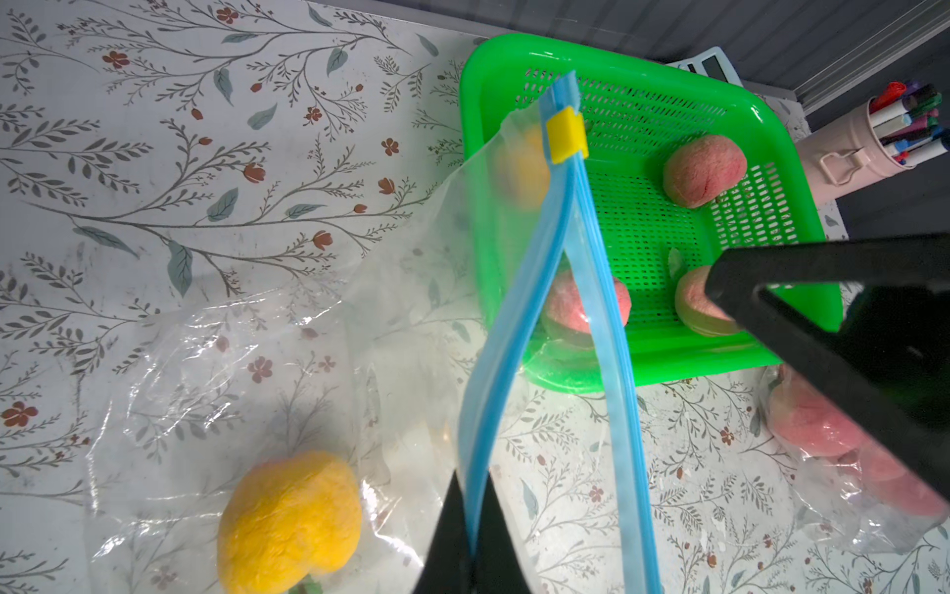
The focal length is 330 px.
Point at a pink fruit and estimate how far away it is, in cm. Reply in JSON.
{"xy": [707, 166], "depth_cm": 35.1}
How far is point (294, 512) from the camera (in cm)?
17.7
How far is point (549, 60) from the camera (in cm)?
27.0
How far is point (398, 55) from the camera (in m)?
0.342
